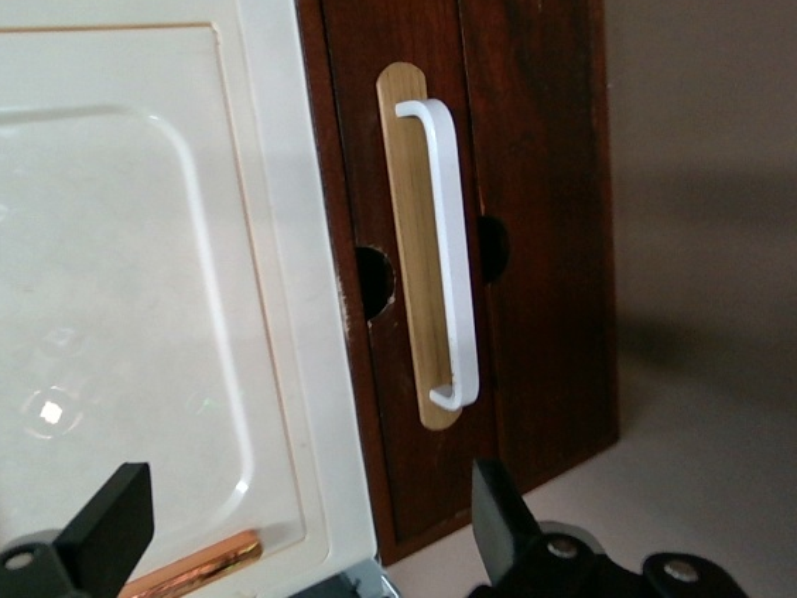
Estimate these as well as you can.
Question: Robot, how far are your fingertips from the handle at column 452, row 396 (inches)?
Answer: 6.1

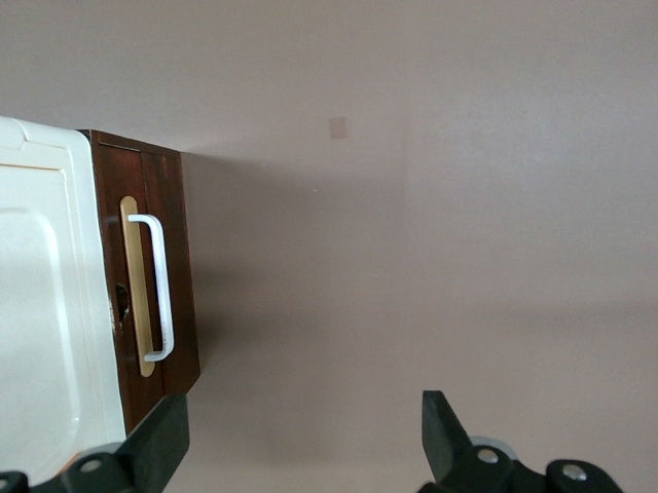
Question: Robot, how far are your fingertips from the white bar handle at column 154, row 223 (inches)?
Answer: 13.4

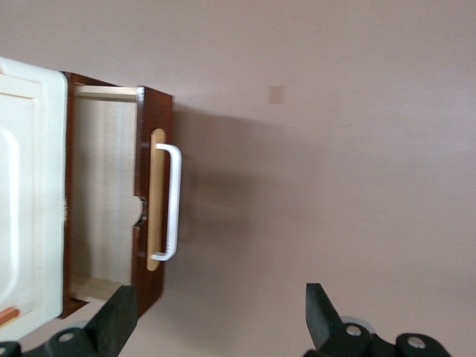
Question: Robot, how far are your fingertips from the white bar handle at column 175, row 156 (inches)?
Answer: 10.6

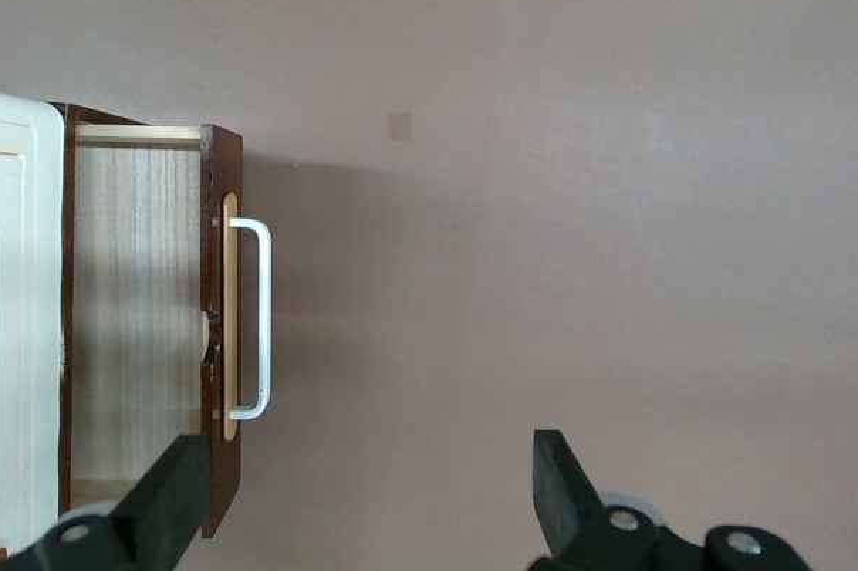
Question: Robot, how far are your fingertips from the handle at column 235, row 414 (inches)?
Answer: 13.5

